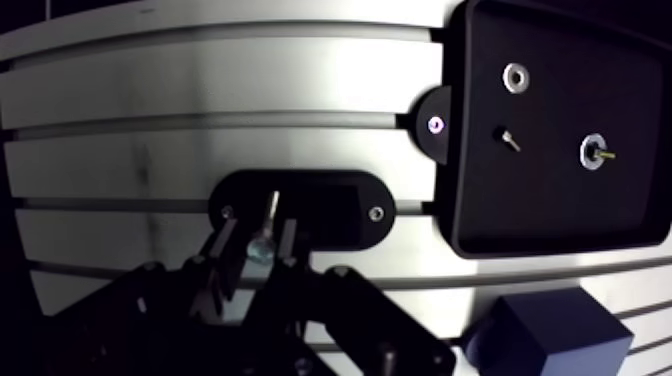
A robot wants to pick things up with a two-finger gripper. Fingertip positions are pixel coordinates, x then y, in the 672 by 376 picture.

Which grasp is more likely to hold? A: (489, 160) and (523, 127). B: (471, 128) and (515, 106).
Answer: A

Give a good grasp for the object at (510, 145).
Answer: [[485, 177], [523, 97]]

